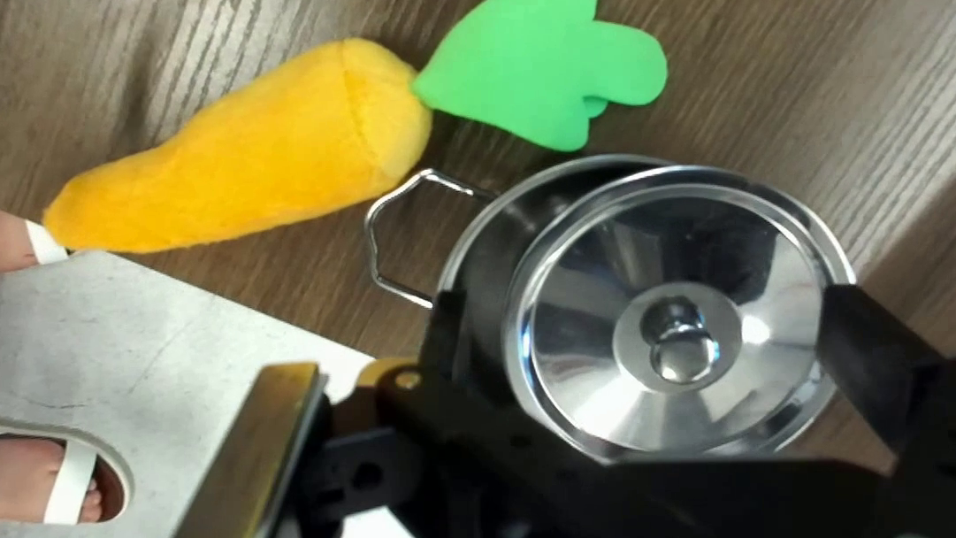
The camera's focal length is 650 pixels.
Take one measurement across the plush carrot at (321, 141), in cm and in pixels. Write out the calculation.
Actual size ≈ 16.8 cm
Edges: (54, 236), (638, 30)
Size in the image = sqrt((638 - 54)^2 + (236 - 30)^2) = 619 px
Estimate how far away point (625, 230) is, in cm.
16.7
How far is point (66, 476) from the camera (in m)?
0.780
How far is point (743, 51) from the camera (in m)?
0.190
